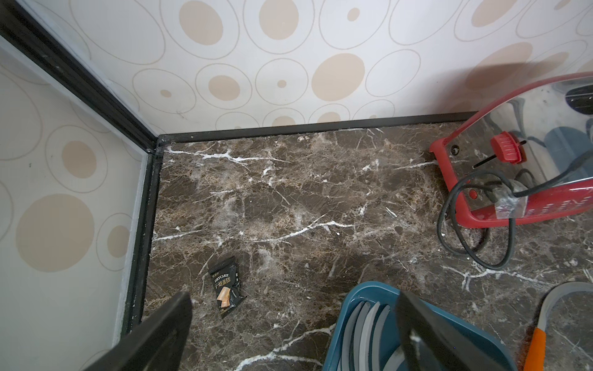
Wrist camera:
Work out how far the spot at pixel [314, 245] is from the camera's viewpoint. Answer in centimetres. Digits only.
39.7
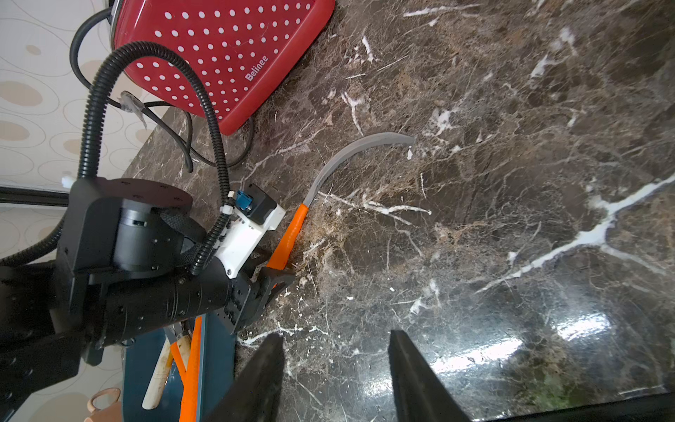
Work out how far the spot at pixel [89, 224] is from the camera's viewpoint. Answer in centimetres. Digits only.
15.3
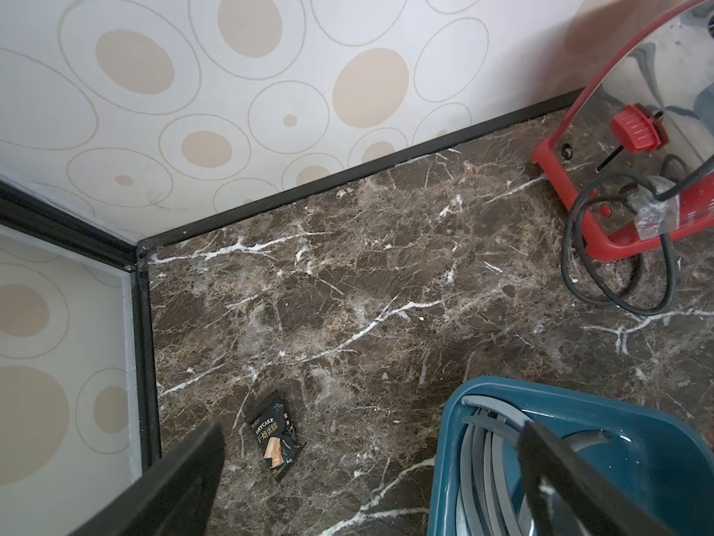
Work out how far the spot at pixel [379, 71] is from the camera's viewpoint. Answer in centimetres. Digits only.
37.1
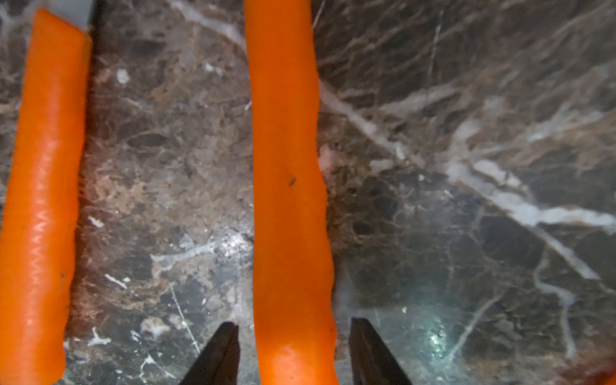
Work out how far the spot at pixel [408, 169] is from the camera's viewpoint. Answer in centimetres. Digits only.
8.5
